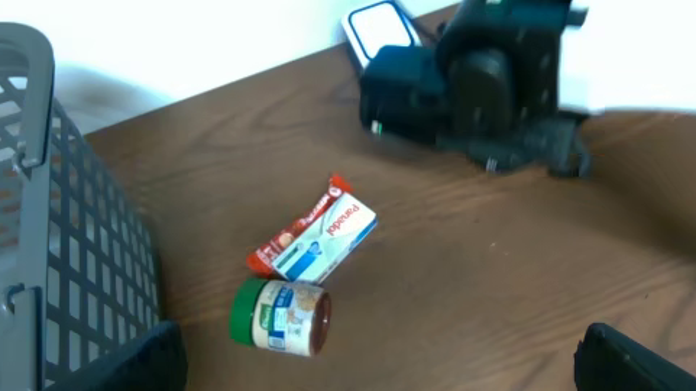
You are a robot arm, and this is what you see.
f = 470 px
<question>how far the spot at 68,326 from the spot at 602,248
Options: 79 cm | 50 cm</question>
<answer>50 cm</answer>
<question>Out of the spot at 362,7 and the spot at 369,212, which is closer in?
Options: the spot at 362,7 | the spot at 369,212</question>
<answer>the spot at 369,212</answer>
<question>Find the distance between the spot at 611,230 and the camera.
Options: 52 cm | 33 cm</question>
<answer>52 cm</answer>
